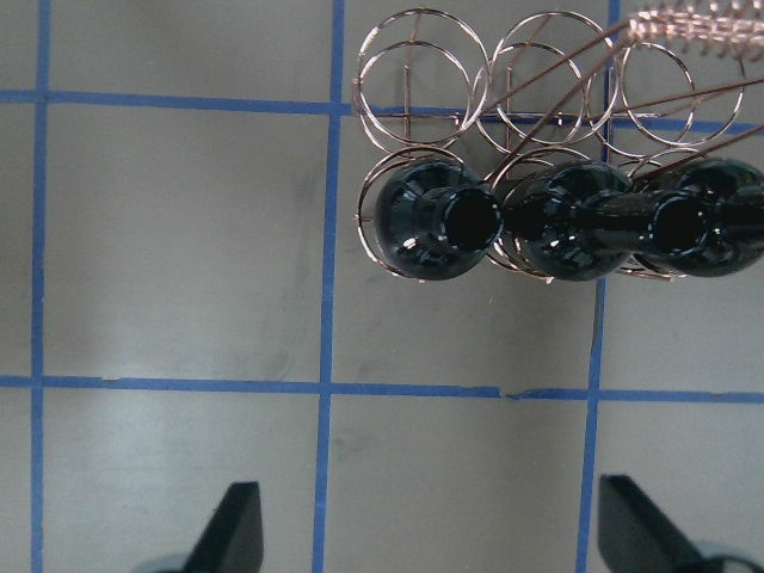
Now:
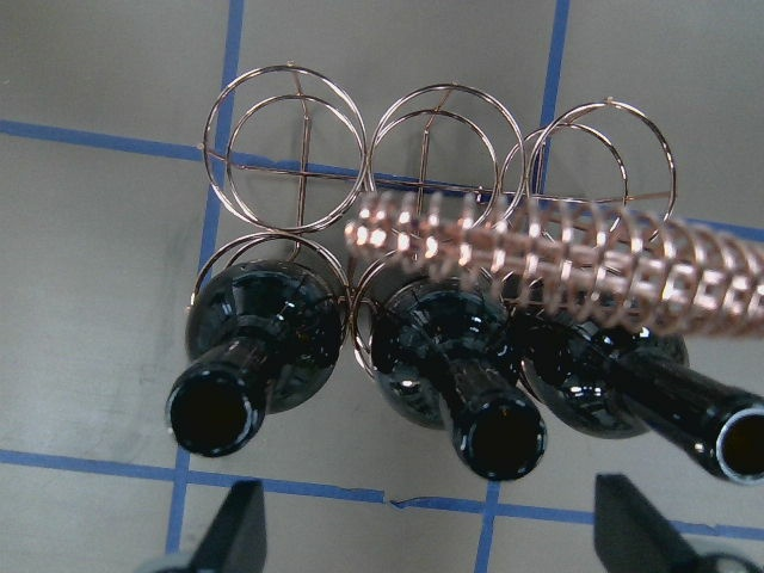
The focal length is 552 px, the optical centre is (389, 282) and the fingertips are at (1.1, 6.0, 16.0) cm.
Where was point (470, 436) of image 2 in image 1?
[658, 220]
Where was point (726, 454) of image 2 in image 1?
out of view
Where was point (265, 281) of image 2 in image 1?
[430, 171]
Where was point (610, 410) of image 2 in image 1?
[721, 246]
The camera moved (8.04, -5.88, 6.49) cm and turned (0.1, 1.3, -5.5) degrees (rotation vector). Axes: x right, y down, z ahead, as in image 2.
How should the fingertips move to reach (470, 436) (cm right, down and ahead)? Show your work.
Match in image 1: (658, 220)
Lens distortion: small
With the camera's turn undone = (658, 220) rotated by (-0.1, -1.3, 5.5) degrees = (647, 247)
Parallax in y = 247 − 436 = -189 px
Pixels from centre = 247 − 282 = -35 px
Depth = (focal length × move down − pixels from centre × move ahead) ÷ parallax = (552 × (-5.88) − (-35) × 6.49) ÷ (-189) = (-3245.76 − (-227.15)) ÷ (-189) = -3018.61 ÷ (-189) = 16.0 cm
Right of the camera = (x − centre x) × depth ÷ focal length = (470 − 389) × 16.0 ÷ 552 = 2.3 cm
Down from the camera = (y − centre y) × depth ÷ focal length = (436 − 282) × 16.0 ÷ 552 = 4.5 cm
From the fingertips = (right, down, depth) − fingertips = (2.3, 4.5, 16.0) − (1.1, 6.0, 16.0) = (1.2, -1.5, 0.0) cm
Would the fingertips close on that exact spot? maybe
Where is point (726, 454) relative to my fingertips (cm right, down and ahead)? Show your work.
Match in image 1: out of view, so can't triangulate
Depth by eye ≈ 16.9 cm
Right of the camera = (x − centre x) × depth ÷ focal length = (726 − 389) × 16.9 ÷ 552 = 10.3 cm
Down from the camera = (y − centre y) × depth ÷ focal length = (454 − 282) × 16.9 ÷ 552 = 5.3 cm
From the fingertips = (right, down, depth) − fingertips = (10.3, 5.3, 16.9) − (1.1, 6.0, 16.0) = (9.2, -0.7, 0.9) cm
Would the fingertips close on that exact spot? no
